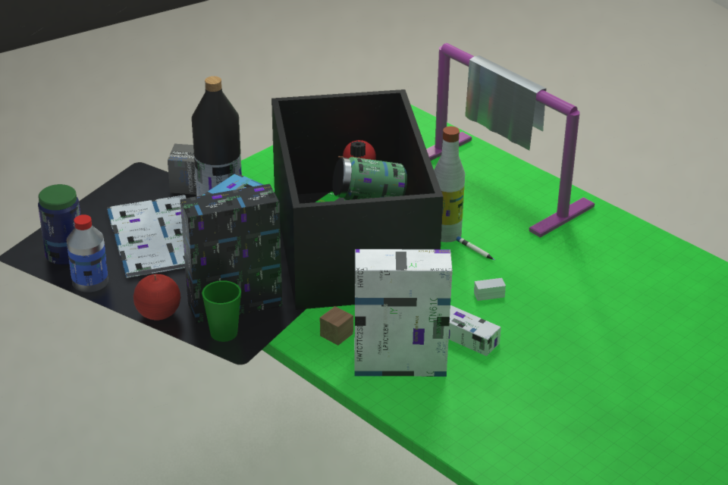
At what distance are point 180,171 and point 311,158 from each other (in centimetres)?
26.1

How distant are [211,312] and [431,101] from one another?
2.67 m

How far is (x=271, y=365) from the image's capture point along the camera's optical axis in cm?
384.6

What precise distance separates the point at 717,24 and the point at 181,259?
3.41 meters

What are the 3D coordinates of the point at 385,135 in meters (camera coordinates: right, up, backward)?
(0.042, 0.211, -2.828)

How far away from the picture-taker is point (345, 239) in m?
2.50

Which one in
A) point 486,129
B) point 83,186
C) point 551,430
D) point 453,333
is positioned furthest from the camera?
point 486,129

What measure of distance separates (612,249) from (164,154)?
228.9cm

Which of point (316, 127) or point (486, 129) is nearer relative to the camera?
point (316, 127)

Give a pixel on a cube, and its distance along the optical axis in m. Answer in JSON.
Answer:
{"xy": [336, 325], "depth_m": 2.476}

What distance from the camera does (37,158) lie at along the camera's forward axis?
4683 mm

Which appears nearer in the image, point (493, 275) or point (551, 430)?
point (551, 430)

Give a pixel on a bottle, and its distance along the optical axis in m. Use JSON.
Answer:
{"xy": [215, 138], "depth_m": 2.645}

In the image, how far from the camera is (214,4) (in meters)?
5.61

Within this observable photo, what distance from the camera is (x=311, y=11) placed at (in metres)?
5.57

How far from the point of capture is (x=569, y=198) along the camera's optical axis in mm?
2779

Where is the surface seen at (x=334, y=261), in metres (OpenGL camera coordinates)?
(-0.051, -0.034, -2.527)

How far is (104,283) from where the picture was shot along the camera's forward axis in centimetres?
262.2

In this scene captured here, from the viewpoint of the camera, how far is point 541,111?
2765mm
